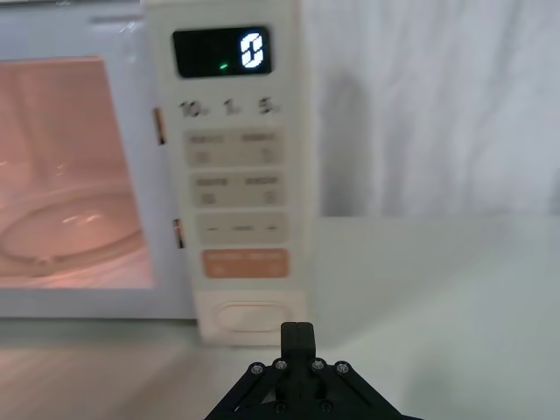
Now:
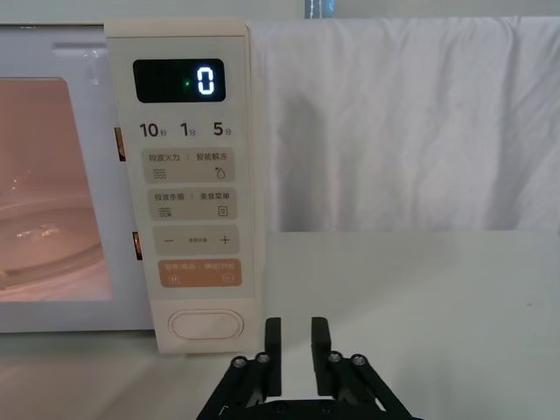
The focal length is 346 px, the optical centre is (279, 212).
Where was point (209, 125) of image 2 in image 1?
[255, 102]
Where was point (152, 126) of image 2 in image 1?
[193, 105]
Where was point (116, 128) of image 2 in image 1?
[156, 108]
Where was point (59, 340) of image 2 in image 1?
[105, 326]
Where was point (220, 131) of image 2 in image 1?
[266, 109]
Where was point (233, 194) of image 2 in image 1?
[280, 179]
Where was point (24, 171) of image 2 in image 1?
[68, 158]
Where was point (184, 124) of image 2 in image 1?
[227, 102]
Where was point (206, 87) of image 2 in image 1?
[251, 60]
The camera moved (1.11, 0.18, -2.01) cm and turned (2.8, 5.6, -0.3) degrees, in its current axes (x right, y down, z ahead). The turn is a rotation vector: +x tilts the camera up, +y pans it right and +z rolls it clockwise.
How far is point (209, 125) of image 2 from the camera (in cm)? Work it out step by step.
In image 1: (255, 102)
Lens distortion: small
Without the rotation = (255, 102) rotated by (-2.8, -5.6, 0.3) degrees = (222, 119)
Parallax in x = 222 - 209 = 13 px
Pixels from centre = 222 - 279 = -57 px
Depth = (focal length * move right - pixels from centre * move ahead) / parallax = (346 * 1.11 - (-57) * (-2.01)) / 13 = (384.06 - 114.57) / 13 = 269.49 / 13 = 20.7 cm
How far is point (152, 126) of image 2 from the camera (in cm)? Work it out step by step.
In image 1: (193, 105)
Lens distortion: small
Without the rotation = (193, 105) rotated by (-2.8, -5.6, 0.3) degrees = (158, 120)
Parallax in x = 158 - 152 = 6 px, too small to triangulate
Depth ~ 21.0 cm
